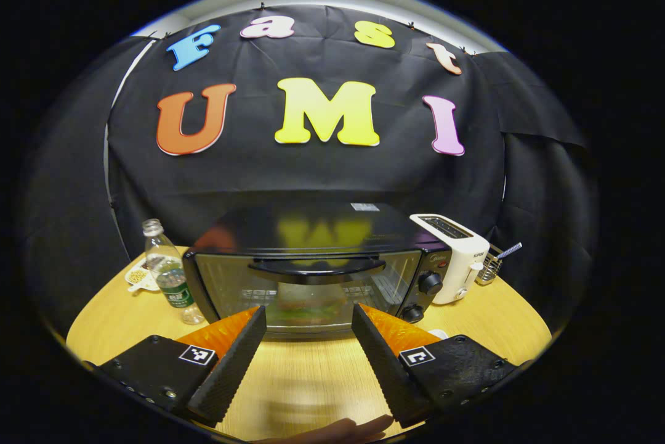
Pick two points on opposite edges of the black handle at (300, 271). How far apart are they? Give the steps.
Actual span ≈ 12.1 cm
Edges: (254, 273), (382, 270)
Span in pixels = √((382 − 254)² + (273 − 270)²) = 128 px
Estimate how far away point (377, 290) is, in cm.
21.8
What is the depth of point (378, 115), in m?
0.529
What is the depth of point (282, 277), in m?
0.165
